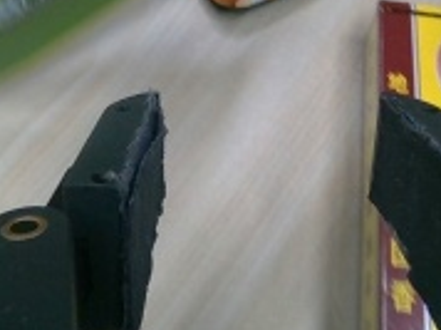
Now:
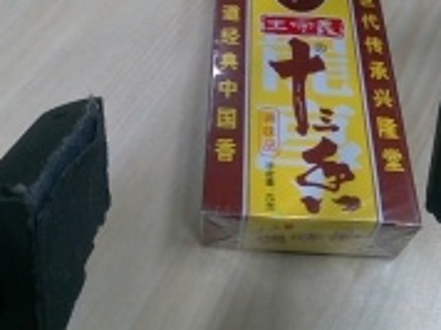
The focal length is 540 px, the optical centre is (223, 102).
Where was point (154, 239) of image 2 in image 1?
out of view
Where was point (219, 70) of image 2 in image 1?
hidden
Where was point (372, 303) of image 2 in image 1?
out of view
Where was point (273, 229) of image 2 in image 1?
out of view
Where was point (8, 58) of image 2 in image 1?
hidden
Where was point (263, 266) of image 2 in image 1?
out of view
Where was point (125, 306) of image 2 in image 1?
out of view
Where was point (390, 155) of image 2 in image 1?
out of view
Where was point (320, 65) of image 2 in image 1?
out of view
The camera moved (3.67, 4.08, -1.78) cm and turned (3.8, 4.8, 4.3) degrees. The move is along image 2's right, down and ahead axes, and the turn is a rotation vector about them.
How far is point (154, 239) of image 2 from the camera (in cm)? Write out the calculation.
Match in image 1: out of view, so can't triangulate
Depth by eye ≈ 16.0 cm
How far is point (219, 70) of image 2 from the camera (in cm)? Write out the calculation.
Match in image 1: hidden, so can't triangulate
Depth by eye ≈ 16.8 cm
